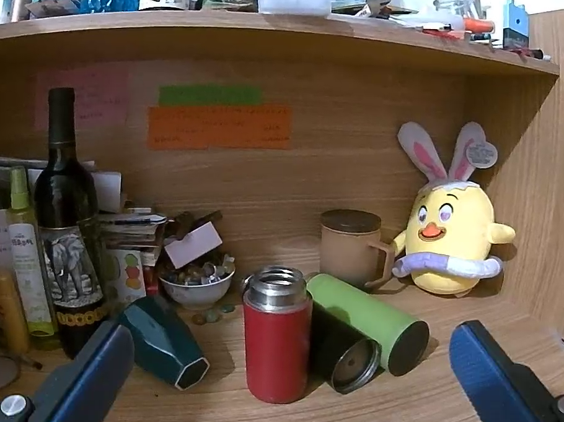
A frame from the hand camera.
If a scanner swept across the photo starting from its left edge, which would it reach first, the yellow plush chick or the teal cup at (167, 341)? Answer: the teal cup
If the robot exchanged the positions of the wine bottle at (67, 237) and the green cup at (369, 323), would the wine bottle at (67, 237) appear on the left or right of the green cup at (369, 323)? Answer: right
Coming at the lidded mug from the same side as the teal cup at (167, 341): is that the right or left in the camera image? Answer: left
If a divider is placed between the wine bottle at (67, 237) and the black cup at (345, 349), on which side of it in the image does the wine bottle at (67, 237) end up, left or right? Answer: left
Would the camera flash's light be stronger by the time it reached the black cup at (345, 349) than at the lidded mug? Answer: yes
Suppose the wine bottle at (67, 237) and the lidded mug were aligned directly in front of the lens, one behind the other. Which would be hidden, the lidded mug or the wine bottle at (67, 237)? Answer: the lidded mug
